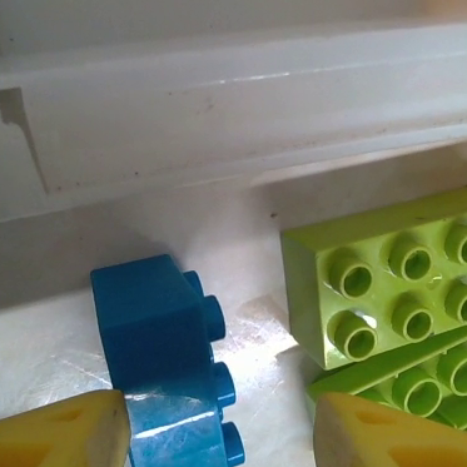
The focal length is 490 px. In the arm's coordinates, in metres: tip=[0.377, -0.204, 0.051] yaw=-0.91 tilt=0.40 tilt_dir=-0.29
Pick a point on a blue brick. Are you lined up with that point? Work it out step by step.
Blue brick: pixel (159, 362)
Spot straight below the gripper: (213, 403)
Error right in the image ≈ -0.011 m
Error up in the image ≈ 0.011 m
Image right, in the arm's axes = (cos(yaw), sin(yaw)) = (cos(-0.91), sin(-0.91)) = (0.614, -0.790)
Image up, in the arm's axes = (-sin(yaw), cos(yaw)) = (0.790, 0.614)
Move = error right × image right + error up × image up = -0.011 × (0.614, -0.790) + 0.011 × (0.790, 0.614) = (0.002, 0.015) m
Target = tip + move = (0.377, -0.204) + (0.002, 0.015) = (0.379, -0.189) m
Length of the move = √(0.002² + 0.015²) = 0.015 m
Lined up (within 0.02 m)? 0.015 < 0.02, so yes
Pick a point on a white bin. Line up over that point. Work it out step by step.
White bin: pixel (237, 94)
Spot straight below the gripper: (213, 403)
Error right in the image ≈ 0.000 m
Error up in the image ≈ 0.058 m
Image right, in the arm's axes = (cos(yaw), sin(yaw)) = (cos(-0.91), sin(-0.91)) = (0.614, -0.790)
Image up, in the arm's axes = (-sin(yaw), cos(yaw)) = (0.790, 0.614)
Move = error right × image right + error up × image up = 0.000 × (0.614, -0.790) + 0.058 × (0.790, 0.614) = (0.046, 0.036) m
Target = tip + move = (0.377, -0.204) + (0.046, 0.036) = (0.423, -0.168) m
Length of the move = √(0.046² + 0.036²) = 0.058 m
Lined up already (within 0.02 m)? 0.058 ≥ 0.02, so no
